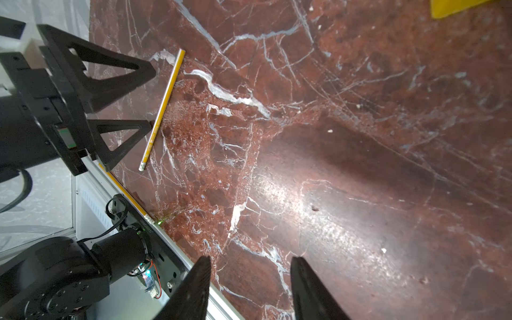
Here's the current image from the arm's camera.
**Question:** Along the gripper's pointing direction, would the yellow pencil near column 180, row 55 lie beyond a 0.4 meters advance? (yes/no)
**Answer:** No.

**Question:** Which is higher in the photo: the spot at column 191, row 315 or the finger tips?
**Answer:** The finger tips.

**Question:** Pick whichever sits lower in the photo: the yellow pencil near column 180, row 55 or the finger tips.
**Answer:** The finger tips.

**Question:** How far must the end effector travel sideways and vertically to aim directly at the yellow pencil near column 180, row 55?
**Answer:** 0.086 meters left, then 0.098 meters up.

